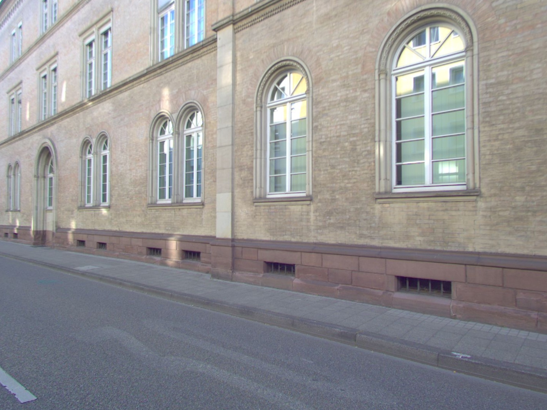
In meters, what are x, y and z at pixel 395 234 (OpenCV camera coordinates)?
(1.97, 0.46, 6.38)

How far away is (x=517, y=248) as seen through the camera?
5245mm

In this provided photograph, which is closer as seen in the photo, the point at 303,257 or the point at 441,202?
the point at 441,202

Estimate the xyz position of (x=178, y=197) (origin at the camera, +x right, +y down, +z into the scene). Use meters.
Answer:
(-2.72, -0.20, 10.90)

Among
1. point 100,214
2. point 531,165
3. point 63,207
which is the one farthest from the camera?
point 63,207

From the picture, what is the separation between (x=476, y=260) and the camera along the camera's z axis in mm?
5517

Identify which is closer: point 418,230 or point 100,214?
point 418,230

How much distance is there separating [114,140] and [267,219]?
8032mm

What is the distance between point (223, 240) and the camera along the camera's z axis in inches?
350

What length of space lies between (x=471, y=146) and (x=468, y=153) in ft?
2.04

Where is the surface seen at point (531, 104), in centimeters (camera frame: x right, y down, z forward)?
(336, -128, 523)

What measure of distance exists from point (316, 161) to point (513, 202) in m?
3.22

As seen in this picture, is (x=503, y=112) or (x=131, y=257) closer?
(x=503, y=112)

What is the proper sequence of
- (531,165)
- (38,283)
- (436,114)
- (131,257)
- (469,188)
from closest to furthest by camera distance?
(531,165) → (469,188) → (436,114) → (38,283) → (131,257)

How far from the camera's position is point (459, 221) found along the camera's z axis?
18.8 ft

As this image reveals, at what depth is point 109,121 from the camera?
1366 centimetres

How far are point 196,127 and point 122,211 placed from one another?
14.4ft

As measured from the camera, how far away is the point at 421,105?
269 inches

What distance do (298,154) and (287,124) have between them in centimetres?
68

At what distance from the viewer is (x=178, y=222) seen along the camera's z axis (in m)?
10.7

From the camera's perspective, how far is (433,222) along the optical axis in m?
5.97

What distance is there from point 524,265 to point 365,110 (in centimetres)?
329

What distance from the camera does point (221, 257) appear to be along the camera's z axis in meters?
8.82
